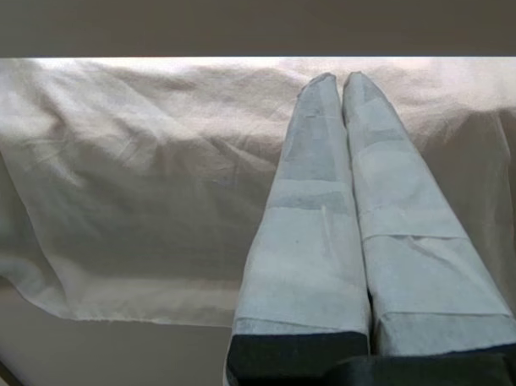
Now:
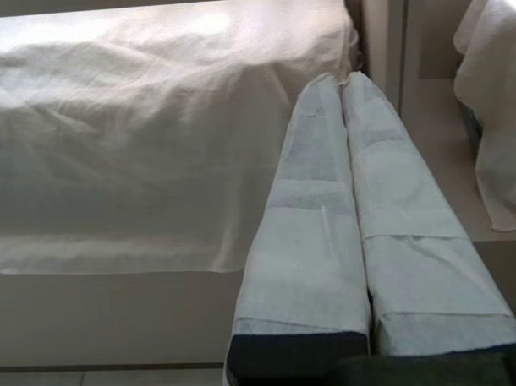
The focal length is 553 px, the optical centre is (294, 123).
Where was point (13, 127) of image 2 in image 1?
[182, 160]
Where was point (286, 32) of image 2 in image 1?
[499, 73]
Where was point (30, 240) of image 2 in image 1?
[183, 285]
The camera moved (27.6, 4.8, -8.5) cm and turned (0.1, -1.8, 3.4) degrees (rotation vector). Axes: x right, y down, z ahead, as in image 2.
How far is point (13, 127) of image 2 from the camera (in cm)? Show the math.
In image 1: (182, 160)
Lens distortion: small
Corrected for the turn = (182, 160) rotated by (-0.1, 1.8, -3.4) degrees = (202, 167)
Disparity in x = 202 - 13 = 189 px
Pixels from centre = 202 - 294 = -92 px
Depth = (focal length × move right - pixels from centre × move ahead) / disparity = (553 × 27.6 - (-92) × (-8.5)) / 189 = (15262.8 - 782) / 189 = 14480.8 / 189 = 76.6 cm
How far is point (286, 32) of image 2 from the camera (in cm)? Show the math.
In image 1: (499, 73)
Lens distortion: small
Corrected for the turn = (499, 73) rotated by (-0.1, 1.8, -3.4) degrees = (516, 61)
Disparity in x = 516 - 286 = 230 px
Pixels from centre = 516 - 294 = 222 px
Depth = (focal length × move right - pixels from centre × move ahead) / disparity = (553 × 27.6 - 222 × (-8.5)) / 230 = (15262.8 - (-1887)) / 230 = 17149.8 / 230 = 74.6 cm
